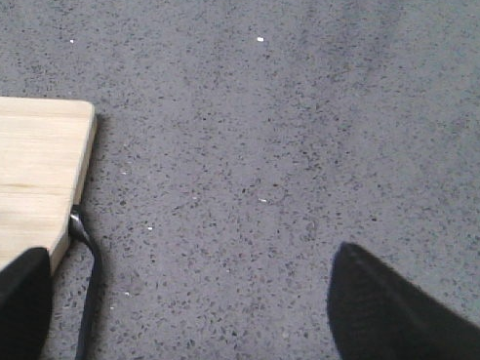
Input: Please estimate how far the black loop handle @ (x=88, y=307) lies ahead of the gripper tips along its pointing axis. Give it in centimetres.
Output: 9.4 centimetres
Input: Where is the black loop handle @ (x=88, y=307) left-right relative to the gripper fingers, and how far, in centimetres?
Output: left: 5.3 centimetres
